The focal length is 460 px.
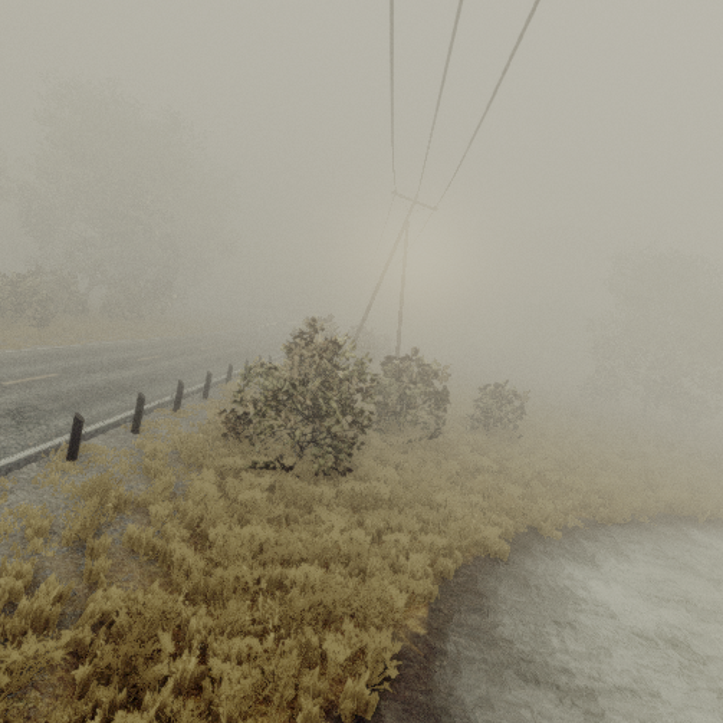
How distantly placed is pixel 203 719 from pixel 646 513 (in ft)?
48.4

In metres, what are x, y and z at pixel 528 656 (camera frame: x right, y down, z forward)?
(2.49, 4.36, 7.26)

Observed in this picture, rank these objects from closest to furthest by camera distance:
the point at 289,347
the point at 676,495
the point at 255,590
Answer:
the point at 255,590, the point at 289,347, the point at 676,495

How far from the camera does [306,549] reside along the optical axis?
7.89 m

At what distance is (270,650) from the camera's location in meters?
5.87

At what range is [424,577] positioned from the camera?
27.4 feet

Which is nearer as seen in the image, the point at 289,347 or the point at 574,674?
the point at 574,674

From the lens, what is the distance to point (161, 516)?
8.25 metres

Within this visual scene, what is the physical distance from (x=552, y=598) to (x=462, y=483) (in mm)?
4862

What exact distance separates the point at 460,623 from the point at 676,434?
3274cm

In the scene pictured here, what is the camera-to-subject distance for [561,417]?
98.5ft

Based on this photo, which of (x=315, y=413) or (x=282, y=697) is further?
(x=315, y=413)

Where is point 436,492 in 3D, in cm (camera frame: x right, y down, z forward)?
(185, 318, 1166)

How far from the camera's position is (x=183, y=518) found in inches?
338

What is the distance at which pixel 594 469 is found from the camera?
707 inches

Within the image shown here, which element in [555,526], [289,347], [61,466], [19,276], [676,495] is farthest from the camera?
[19,276]

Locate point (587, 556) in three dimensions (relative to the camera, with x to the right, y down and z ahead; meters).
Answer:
(5.25, 4.50, 11.14)

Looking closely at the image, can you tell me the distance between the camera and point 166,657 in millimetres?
5260

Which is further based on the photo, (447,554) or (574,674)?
(447,554)

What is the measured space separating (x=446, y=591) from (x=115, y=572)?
5305 mm

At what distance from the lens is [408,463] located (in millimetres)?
13773
